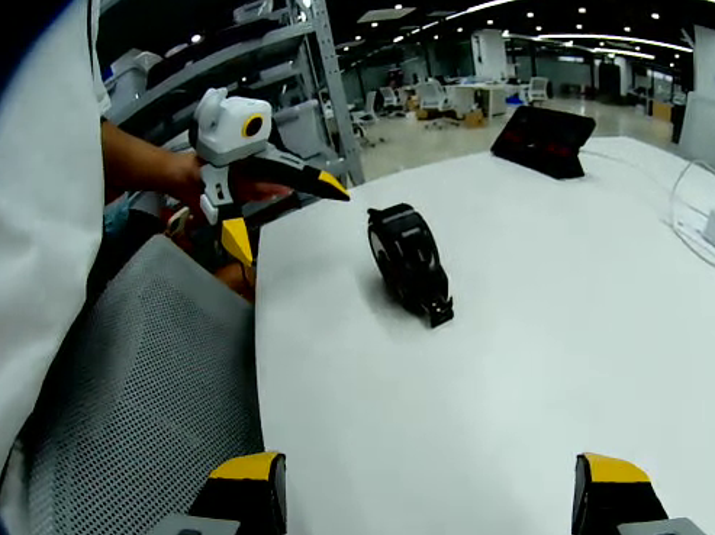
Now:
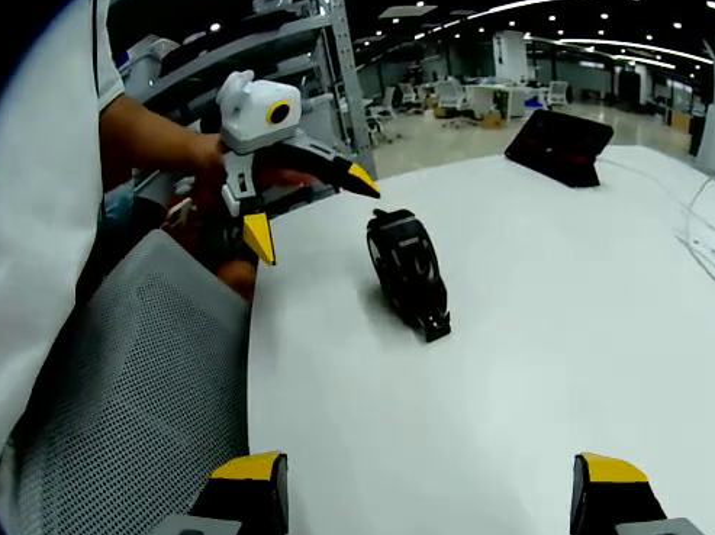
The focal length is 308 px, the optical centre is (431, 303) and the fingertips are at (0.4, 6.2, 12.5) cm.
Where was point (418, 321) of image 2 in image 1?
[422, 307]
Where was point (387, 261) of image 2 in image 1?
[391, 252]
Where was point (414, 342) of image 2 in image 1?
[418, 329]
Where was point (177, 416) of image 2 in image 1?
[186, 416]
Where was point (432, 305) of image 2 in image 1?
[435, 292]
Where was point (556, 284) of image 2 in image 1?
[549, 270]
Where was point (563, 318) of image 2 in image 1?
[558, 300]
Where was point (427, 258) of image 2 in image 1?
[428, 247]
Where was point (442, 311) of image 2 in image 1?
[444, 297]
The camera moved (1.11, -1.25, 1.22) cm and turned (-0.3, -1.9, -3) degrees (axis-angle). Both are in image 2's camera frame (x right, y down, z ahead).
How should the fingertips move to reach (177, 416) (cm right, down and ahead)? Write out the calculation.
Same point in image 1: (186, 416)
Lens distortion: too large to triangulate
Depth ≈ 18.1 cm
Right of the camera ≈ -21.5 cm
Down from the camera ≈ 9.6 cm
From the fingertips = (right, down, depth) - fingertips = (-21.5, 9.6, 18.1) - (0.4, 6.2, 12.5) = (-21.9, 3.4, 5.6) cm
Is that point where the fingertips would close? no
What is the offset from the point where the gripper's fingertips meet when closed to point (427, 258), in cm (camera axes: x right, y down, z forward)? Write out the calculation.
Same point in image 1: (428, 247)
Lens distortion: small
Without the rotation = (428, 247) rotated by (0.3, 1.9, 3) degrees = (441, 245)
Shift in x = 441 - 427 = 14 px
Pixels from centre = 441 - 431 = 10 px
Depth = (focal length · move right - pixels from centre · move ahead) / shift = (308 · 1.11 - 10 · 1.22) / 14 = (341.88 - 12.2) / 14 = 329.68 / 14 = 23.5 cm
Right of the camera = (x - centre x) · depth / focal length = (427 - 431) · 23.5 / 308 = -0.3 cm
Down from the camera = (y - centre y) · depth / focal length = (258 - 303) · 23.5 / 308 = -3.4 cm
From the fingertips = (right, down, depth) - fingertips = (-0.3, -3.4, 23.5) - (0.4, 6.2, 12.5) = (-0.7, -9.6, 11.0) cm
Is that point where the fingertips would close? no
